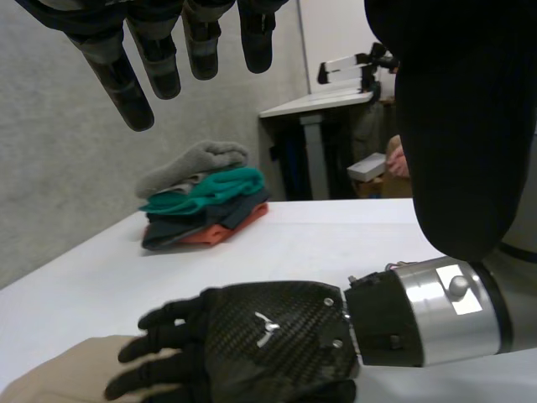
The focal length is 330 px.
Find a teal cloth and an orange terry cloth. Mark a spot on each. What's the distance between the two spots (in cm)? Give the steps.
Teal cloth: at (221, 186), depth ~ 61.7 cm
Orange terry cloth: at (215, 234), depth ~ 63.7 cm
Offset in the image plane ~ 9.2 cm
Depth offset = 63.7 - 61.7 = 2.0 cm
Total distance = sqrt(offset in the image plane**2 + depth offset**2) = sqrt(9.2**2 + 2.0**2) = 9.4 cm
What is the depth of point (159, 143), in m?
1.073
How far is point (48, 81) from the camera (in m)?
0.743
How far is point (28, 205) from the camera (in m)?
0.699
